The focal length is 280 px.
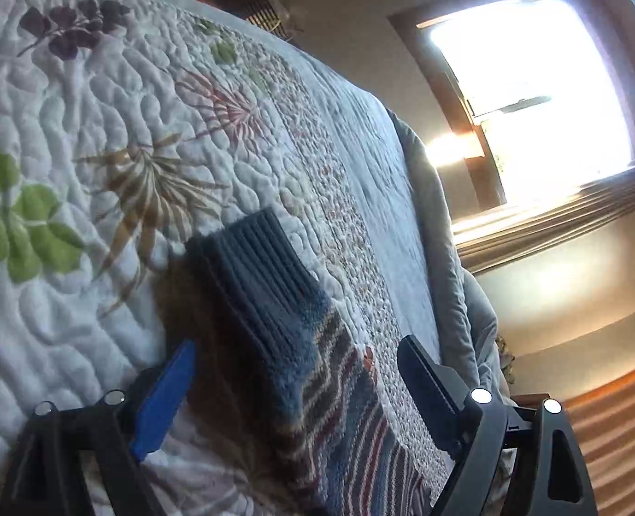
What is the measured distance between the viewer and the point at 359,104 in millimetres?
674

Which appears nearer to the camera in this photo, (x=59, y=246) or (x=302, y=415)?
(x=59, y=246)

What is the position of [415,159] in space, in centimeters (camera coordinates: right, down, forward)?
(40.3, -39.8, 105.5)

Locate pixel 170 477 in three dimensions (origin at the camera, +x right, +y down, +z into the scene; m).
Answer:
(-0.057, 0.089, 0.076)

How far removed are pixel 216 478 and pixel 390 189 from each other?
2.457 ft

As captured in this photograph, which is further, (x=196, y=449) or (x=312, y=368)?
(x=312, y=368)

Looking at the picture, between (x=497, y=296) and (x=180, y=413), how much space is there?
2.098 metres

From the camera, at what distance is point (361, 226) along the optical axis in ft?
1.377

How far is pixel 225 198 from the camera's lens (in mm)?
158

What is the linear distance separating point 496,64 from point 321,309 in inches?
79.38

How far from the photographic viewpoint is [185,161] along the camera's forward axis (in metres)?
0.136

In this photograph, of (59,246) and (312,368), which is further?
(312,368)

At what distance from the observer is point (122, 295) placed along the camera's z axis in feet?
0.294

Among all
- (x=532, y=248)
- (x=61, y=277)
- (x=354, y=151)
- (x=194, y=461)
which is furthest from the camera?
(x=532, y=248)

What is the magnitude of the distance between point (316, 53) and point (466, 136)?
1.088m

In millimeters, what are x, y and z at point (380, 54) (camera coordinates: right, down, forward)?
(421, -1267, 1401)

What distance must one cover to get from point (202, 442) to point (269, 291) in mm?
87

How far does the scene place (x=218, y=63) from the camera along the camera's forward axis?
18.8 cm

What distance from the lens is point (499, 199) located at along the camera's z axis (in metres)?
1.515

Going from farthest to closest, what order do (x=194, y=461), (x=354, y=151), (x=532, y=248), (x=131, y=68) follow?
(x=532, y=248) > (x=354, y=151) > (x=131, y=68) > (x=194, y=461)

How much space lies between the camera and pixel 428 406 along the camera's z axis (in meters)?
0.083

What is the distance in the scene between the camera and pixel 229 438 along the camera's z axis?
10.9 cm

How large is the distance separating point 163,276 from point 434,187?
1.076 meters
